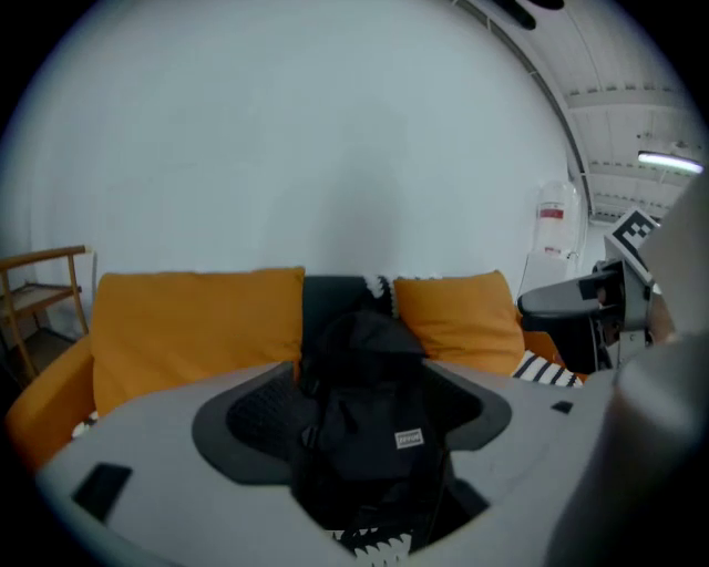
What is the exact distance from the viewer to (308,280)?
0.39 m

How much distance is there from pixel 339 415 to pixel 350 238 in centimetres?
39.7

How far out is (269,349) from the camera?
0.778ft

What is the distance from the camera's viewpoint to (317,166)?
1.177 feet

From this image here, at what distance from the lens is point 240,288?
25.2cm

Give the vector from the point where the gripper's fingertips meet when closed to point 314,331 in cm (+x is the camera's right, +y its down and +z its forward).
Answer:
(-10.5, 6.0, 25.1)

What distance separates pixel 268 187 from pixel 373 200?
10.64 inches

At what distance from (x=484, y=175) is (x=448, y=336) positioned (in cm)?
67.6

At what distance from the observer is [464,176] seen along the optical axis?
19.60 inches

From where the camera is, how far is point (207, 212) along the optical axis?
0.30 metres

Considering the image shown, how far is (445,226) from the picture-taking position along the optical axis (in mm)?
526

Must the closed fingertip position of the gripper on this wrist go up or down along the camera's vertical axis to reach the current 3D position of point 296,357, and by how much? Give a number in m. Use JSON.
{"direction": "down", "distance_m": 0.078}

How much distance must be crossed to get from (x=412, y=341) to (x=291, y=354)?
24.0 cm

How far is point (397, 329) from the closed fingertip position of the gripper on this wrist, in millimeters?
245

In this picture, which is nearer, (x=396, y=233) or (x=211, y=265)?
(x=211, y=265)

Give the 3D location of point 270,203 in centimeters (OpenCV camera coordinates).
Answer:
(-20.4, -18.6, 34.9)

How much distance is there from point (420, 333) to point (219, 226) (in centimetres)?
54.0

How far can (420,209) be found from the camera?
0.48m

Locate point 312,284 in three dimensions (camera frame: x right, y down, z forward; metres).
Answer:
(-0.105, 0.006, 0.389)

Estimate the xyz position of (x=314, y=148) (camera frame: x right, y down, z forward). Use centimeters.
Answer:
(-10.7, -33.0, 34.3)

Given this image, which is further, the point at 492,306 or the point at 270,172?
the point at 492,306

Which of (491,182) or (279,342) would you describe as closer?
(279,342)

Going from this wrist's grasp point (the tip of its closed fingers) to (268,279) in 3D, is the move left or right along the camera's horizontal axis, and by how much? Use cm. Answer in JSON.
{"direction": "left", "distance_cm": 16.6}

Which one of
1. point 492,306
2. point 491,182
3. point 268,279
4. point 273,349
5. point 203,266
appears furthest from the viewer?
point 491,182

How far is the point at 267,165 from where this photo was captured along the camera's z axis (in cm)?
32.1

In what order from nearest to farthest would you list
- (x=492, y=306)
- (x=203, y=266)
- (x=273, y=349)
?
(x=273, y=349), (x=203, y=266), (x=492, y=306)

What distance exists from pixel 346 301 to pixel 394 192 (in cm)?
33.7
